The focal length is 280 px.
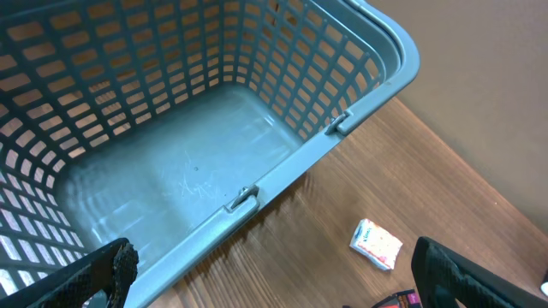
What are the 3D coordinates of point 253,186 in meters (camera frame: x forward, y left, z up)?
(0.179, 0.013, -0.021)

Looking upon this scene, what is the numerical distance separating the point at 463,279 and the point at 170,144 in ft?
1.48

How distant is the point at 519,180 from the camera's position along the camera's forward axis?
1.823ft

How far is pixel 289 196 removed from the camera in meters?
0.49

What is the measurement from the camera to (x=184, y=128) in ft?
1.56

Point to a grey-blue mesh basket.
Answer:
[360,94]

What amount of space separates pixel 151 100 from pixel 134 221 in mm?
185

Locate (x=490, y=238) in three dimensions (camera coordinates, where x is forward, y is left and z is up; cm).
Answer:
(52.3, -41.1, -15.9)

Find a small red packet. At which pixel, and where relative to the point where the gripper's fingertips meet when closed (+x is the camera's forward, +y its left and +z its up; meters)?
[376, 244], offset (0.345, -0.163, -0.109)

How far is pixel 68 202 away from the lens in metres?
0.39

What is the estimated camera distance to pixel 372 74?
0.34 metres

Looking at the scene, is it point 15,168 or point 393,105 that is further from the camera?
point 393,105

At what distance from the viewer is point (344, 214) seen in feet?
1.61

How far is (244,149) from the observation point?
48.5cm

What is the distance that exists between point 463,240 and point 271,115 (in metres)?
0.43

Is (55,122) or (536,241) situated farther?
(536,241)

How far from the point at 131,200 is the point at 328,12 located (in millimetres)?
376

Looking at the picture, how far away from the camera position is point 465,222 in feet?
1.74

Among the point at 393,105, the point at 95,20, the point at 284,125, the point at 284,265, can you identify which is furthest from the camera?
the point at 393,105
